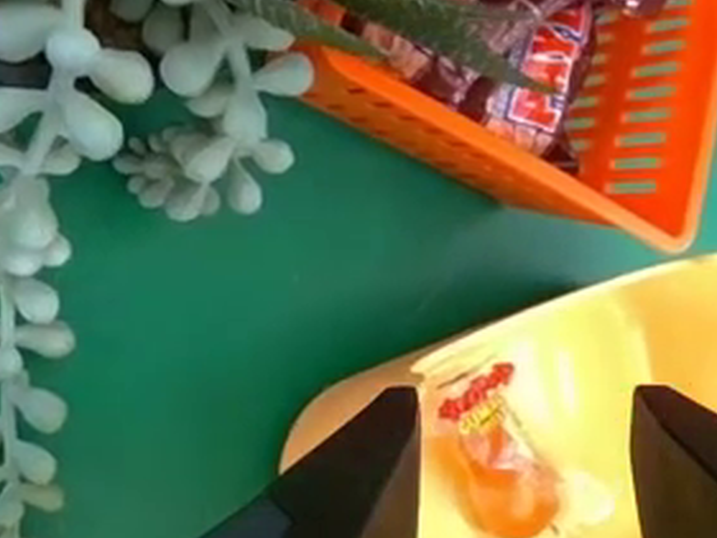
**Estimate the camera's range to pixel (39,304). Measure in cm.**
16.3 cm.

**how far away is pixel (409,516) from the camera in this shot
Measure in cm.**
9.3 cm.

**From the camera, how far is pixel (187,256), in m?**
0.200 m.

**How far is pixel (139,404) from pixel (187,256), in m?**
0.036 m.

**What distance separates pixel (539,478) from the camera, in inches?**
9.2 in.

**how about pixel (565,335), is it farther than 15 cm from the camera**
Yes.

